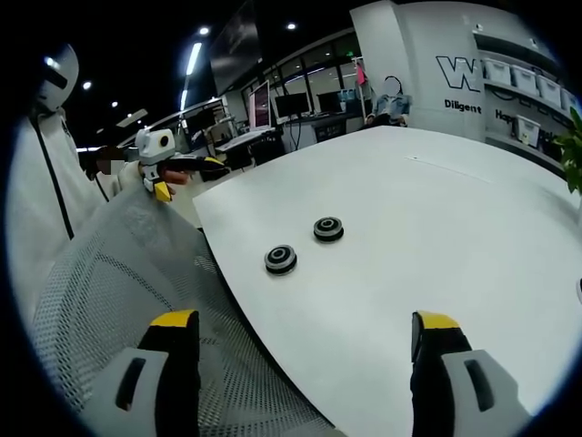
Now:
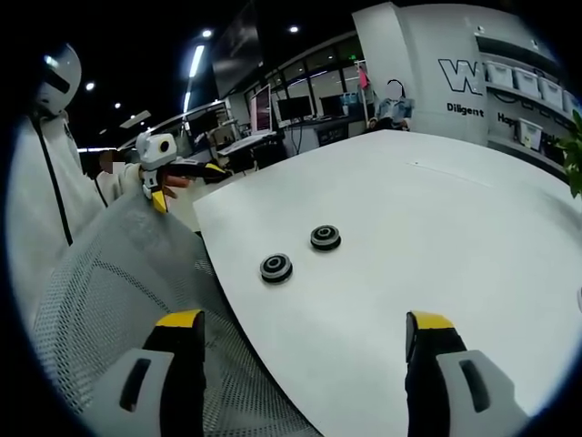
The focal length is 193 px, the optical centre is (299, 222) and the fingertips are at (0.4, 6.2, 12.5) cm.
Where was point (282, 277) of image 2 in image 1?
[287, 268]
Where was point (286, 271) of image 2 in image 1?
[291, 262]
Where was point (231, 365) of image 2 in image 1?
[234, 361]
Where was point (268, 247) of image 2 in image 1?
[271, 239]
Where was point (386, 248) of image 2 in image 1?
[387, 239]
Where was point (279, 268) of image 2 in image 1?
[284, 259]
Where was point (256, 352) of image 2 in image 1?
[265, 346]
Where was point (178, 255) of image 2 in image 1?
[179, 251]
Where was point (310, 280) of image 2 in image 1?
[314, 272]
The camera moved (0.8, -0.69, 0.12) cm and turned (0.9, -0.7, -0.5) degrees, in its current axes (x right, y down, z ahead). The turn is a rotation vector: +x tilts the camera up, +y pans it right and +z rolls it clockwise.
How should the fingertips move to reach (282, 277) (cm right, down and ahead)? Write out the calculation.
Match in image 1: (287, 268)
Lens distortion: small
Corrected for the turn = (287, 268) rotated by (-0.9, 0.7, 0.5) degrees = (289, 271)
Parallax in x = 289 − 282 = 7 px, too small to triangulate
Depth ≈ 23.2 cm
Right of the camera = (x − centre x) × depth ÷ focal length = (282 − 299) × 23.2 ÷ 193 = -2.0 cm
Down from the camera = (y − centre y) × depth ÷ focal length = (277 − 222) × 23.2 ÷ 193 = 6.6 cm
Offset = (right, down, depth) − fingertips = (-2.0, 6.6, 23.2) − (0.4, 6.2, 12.5) = (-2.4, 0.4, 10.7) cm
Would the fingertips close on that exact spot? no
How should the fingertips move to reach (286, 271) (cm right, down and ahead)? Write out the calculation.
Match in image 1: (291, 262)
Lens distortion: small
Corrected for the turn = (291, 262) rotated by (-0.9, 0.7, 0.5) degrees = (293, 265)
Parallax in x = 293 − 286 = 7 px, too small to triangulate
Depth ≈ 23.3 cm
Right of the camera = (x − centre x) × depth ÷ focal length = (286 − 299) × 23.3 ÷ 193 = -1.6 cm
Down from the camera = (y − centre y) × depth ÷ focal length = (271 − 222) × 23.3 ÷ 193 = 5.9 cm
Offset = (right, down, depth) − fingertips = (-1.6, 5.9, 23.3) − (0.4, 6.2, 12.5) = (-2.0, -0.3, 10.8) cm
Would the fingertips close on that exact spot? no
